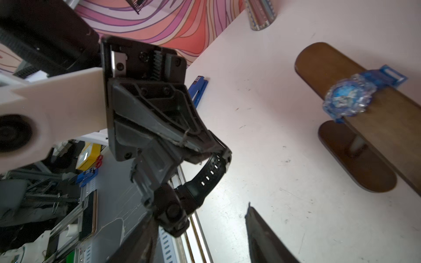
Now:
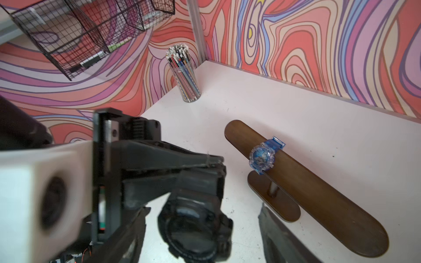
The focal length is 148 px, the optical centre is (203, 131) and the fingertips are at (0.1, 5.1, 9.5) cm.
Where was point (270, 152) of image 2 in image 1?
[367, 89]
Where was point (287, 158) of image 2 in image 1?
[402, 101]
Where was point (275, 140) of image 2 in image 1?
[384, 72]
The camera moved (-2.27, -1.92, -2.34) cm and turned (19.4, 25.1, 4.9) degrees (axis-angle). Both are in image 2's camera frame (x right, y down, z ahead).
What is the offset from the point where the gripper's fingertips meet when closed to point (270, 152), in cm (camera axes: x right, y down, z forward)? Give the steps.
In image 1: (367, 89)
Lens distortion: small, but non-square pixels can throw off triangulation
Estimated depth ≈ 23.5 cm
Right of the camera ≈ 10.8 cm
Down from the camera ≈ 3.2 cm
From the fingertips = (right, down, depth) - fingertips = (10.8, 3.2, 23.5) - (0.1, 5.1, 9.5) = (10.7, -1.9, 14.0) cm
Between the fingers? no
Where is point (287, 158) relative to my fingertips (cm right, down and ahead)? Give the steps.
In image 1: (402, 101)
Lens distortion: small, but non-square pixels can throw off triangulation
Estimated depth ≈ 23.3 cm
Right of the camera ≈ 13.4 cm
Down from the camera ≈ 4.0 cm
From the fingertips = (right, down, depth) - fingertips = (13.4, 4.0, 23.3) - (0.1, 5.1, 9.5) = (13.3, -1.1, 13.8) cm
Between the fingers? no
